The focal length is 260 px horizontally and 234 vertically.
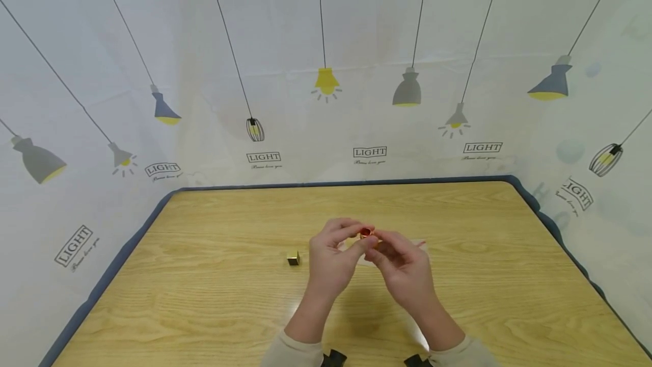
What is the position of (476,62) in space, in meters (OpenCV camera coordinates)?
(0.317, -0.282, 0.536)

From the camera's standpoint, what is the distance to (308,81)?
0.567 metres

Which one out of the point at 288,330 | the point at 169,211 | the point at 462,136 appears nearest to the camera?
the point at 288,330

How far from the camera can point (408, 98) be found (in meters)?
0.595

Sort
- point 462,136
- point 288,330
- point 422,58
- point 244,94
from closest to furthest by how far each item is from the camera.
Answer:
1. point 288,330
2. point 422,58
3. point 244,94
4. point 462,136

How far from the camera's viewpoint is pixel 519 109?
1.959 feet

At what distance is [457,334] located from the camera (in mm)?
330

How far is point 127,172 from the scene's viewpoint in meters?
0.626

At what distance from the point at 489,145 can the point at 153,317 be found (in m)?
0.887

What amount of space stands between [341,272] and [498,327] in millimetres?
332

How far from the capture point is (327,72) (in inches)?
21.83

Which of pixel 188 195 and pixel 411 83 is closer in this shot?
pixel 411 83

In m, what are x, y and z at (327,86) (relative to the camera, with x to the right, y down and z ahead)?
(0.004, -0.243, 0.575)

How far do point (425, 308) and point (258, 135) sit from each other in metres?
0.553

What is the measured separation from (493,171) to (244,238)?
70.5cm

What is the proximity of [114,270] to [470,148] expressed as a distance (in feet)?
3.057

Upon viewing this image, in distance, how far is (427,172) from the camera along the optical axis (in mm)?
731

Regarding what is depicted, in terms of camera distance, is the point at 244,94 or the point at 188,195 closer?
the point at 244,94

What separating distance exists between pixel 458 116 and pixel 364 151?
24.4cm

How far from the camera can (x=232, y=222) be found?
2.242ft

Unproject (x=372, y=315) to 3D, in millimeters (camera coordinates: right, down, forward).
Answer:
(88, 273, 476)

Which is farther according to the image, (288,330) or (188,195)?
(188,195)

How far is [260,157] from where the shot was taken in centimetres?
71.2
